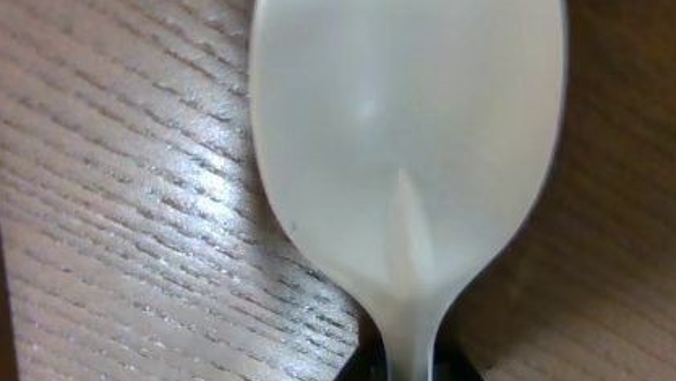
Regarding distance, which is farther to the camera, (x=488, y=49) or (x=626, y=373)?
(x=626, y=373)

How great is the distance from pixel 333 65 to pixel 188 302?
49mm

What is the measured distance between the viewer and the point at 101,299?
0.312 ft

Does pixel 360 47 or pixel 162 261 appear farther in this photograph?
pixel 162 261

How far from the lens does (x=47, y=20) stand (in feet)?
0.246

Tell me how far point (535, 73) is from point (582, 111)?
0.034 feet

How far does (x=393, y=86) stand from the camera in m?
0.070

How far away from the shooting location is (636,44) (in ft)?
0.219

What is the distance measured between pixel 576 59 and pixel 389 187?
0.031 m

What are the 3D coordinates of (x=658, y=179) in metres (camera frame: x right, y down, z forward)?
(0.049, -0.002, 0.075)

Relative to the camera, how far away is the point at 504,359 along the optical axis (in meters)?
0.093

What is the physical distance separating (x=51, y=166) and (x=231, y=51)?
0.034 metres

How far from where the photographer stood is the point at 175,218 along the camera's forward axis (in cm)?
8.6

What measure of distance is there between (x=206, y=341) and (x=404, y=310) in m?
0.037

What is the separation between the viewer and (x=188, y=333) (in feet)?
0.317

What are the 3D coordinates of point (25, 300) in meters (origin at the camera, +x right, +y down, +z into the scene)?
(-0.053, 0.019, 0.097)

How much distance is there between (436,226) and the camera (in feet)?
0.254

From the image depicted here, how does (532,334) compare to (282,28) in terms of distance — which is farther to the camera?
(532,334)

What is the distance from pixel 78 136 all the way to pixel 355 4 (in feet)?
0.150

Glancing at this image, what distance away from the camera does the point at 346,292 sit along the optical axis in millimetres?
90

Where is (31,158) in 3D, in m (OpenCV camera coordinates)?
(-0.046, -0.005, 0.085)
